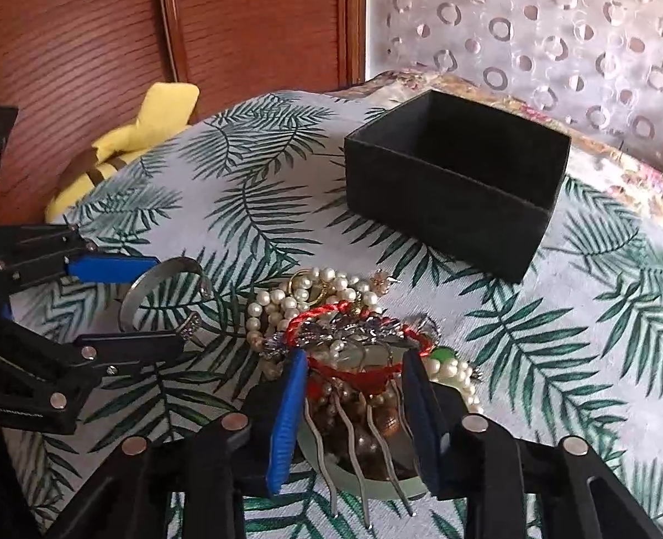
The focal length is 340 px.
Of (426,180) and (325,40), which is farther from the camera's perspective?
(325,40)

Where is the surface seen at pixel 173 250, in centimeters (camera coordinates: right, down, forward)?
(-11.2, -1.3, 22.2)

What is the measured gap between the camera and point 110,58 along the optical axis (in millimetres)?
572

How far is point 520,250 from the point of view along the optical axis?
16.1 centimetres

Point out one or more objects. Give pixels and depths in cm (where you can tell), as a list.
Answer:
- bangle [158, 277]
- wooden wardrobe [80, 12]
- pronged hair comb [321, 443]: 10.7 cm
- pale green ring [348, 485]
- red cord [358, 378]

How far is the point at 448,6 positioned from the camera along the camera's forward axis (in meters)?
1.456

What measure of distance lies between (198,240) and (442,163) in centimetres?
20.1

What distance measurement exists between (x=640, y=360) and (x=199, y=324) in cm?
26.1

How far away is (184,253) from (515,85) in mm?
2034

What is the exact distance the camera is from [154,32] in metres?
0.621

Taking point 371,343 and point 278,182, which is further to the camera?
point 278,182

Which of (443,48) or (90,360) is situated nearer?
(90,360)

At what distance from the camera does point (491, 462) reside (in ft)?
0.191

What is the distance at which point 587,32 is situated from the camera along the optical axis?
104.0cm

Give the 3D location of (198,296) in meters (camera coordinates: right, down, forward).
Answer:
(-0.080, 0.016, 0.193)

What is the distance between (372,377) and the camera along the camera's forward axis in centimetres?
11.9

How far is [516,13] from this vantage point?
1.238 metres

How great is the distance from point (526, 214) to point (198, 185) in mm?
254
